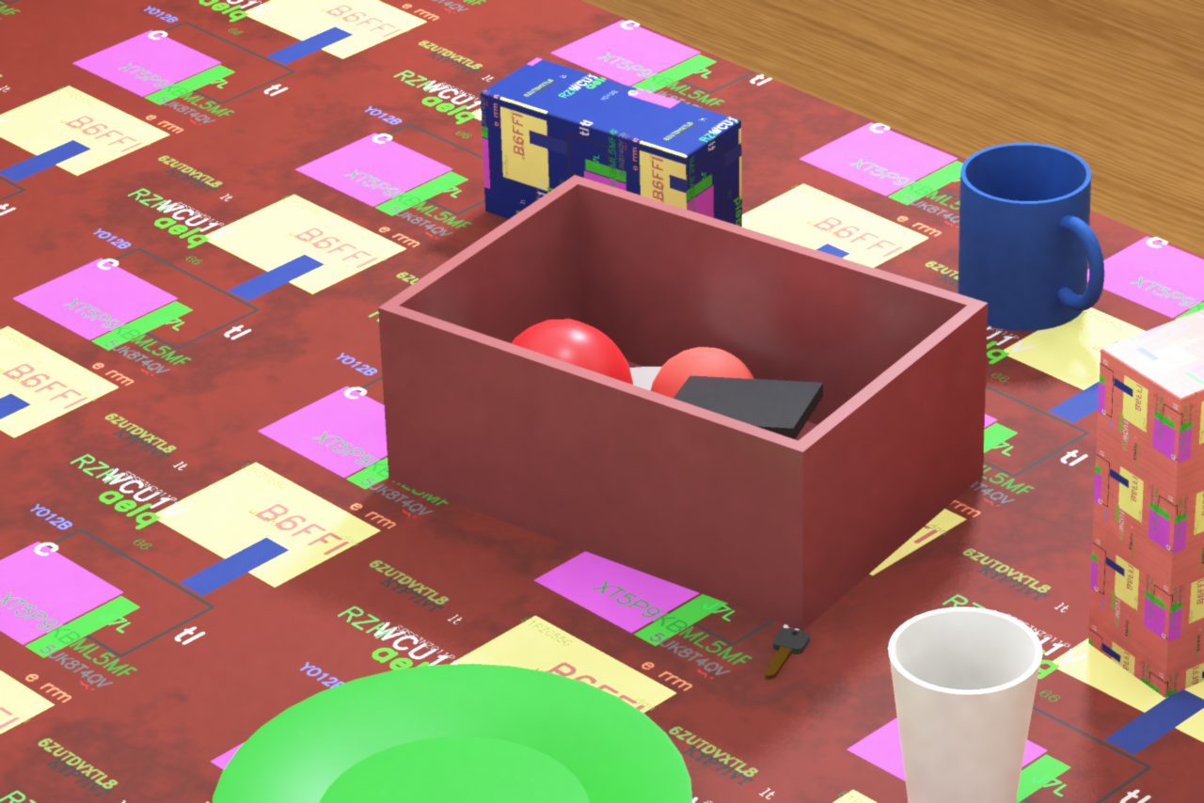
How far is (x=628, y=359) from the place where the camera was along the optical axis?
2630 millimetres

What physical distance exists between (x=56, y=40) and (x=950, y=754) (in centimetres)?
116.3

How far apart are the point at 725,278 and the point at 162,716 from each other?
47.2cm

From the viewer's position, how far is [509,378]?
2.422 metres

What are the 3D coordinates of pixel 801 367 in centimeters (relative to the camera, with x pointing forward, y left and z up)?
(254.5, -12.3, 2.1)

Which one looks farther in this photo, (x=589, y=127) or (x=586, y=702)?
(x=589, y=127)

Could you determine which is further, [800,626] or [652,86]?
[652,86]

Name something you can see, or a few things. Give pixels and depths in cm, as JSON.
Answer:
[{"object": "tile", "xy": [755, 401], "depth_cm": 243.0}, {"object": "cup", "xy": [963, 703], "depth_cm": 213.7}]

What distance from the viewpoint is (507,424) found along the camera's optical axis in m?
2.440

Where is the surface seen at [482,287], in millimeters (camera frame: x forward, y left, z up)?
(2532, 73, 70)

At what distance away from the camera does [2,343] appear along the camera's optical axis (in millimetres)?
2677

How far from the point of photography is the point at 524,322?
8.476ft

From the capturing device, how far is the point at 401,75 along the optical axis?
2.996 metres

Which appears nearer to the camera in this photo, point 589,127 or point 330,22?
point 589,127

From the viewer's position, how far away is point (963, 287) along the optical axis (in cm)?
267.2

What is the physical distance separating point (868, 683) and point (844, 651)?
0.034m

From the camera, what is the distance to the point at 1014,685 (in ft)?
7.017

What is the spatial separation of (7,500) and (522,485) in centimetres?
31.9
